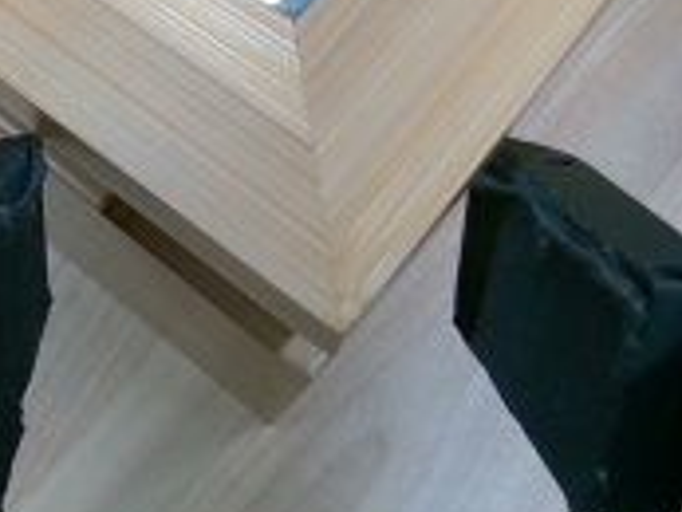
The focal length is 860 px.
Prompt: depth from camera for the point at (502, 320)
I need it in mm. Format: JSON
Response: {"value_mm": 102}

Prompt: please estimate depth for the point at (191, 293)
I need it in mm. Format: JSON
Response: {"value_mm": 123}

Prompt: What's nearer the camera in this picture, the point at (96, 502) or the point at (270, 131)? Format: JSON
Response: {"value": "point at (270, 131)"}

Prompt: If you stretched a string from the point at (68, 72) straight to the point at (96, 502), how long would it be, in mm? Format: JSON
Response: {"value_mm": 105}

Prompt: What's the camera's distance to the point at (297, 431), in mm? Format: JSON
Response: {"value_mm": 176}

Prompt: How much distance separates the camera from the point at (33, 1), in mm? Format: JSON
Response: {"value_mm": 92}

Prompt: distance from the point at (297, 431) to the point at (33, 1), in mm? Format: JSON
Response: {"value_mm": 109}

